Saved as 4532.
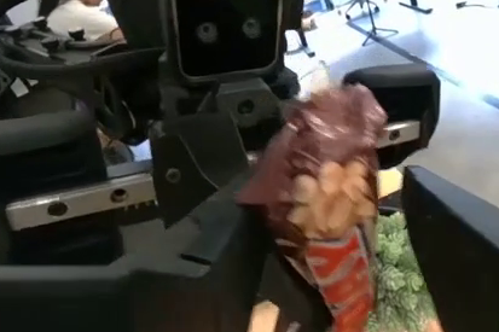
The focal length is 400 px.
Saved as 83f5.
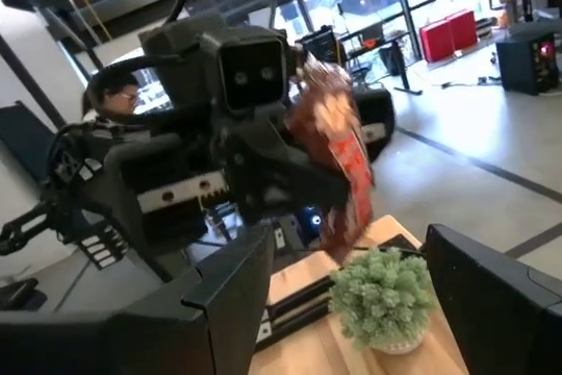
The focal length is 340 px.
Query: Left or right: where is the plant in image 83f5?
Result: right
